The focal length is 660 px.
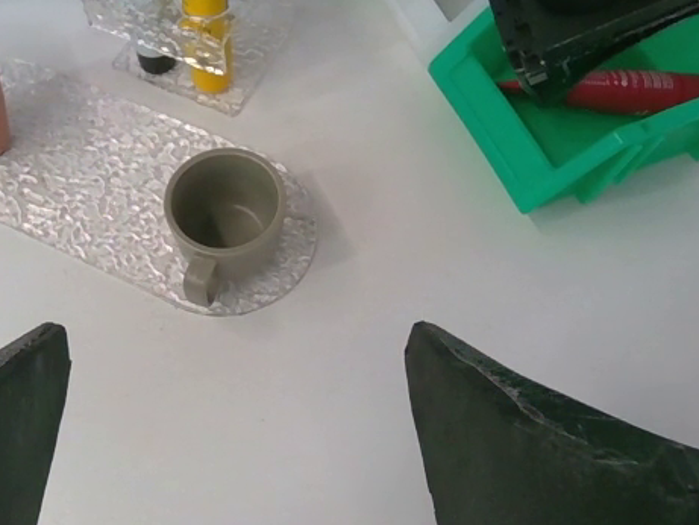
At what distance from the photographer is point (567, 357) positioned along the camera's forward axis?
0.40 metres

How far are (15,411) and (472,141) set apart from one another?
1.297 feet

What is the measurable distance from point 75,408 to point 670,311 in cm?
35.2

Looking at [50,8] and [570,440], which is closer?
[570,440]

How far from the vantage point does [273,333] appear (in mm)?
380

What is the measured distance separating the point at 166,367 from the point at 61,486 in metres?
0.08

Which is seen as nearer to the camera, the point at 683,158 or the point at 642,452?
the point at 642,452

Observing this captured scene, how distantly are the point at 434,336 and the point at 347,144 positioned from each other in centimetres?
32.4

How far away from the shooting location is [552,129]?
468 mm

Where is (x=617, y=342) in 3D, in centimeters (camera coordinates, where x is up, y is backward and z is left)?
(-4.6, -40.8, -15.3)

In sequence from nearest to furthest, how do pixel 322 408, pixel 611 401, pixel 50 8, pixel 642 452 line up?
pixel 642 452, pixel 322 408, pixel 611 401, pixel 50 8

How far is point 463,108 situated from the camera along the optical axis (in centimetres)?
42.9

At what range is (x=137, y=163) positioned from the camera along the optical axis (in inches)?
16.36

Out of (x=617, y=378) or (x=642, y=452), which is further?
(x=617, y=378)

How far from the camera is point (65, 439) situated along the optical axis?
33.6cm

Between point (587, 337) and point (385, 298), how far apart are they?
11.8 cm

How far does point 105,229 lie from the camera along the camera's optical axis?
1.287ft

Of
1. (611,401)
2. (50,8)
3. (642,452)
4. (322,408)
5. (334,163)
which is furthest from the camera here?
(50,8)

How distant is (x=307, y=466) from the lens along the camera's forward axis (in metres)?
0.35

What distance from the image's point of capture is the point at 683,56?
0.48 metres

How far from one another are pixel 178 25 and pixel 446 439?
333 millimetres

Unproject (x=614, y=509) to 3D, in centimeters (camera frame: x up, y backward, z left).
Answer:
(-2.6, -7.3, -2.7)

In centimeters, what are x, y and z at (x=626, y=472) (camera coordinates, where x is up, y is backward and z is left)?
(-2.2, -7.3, -2.8)
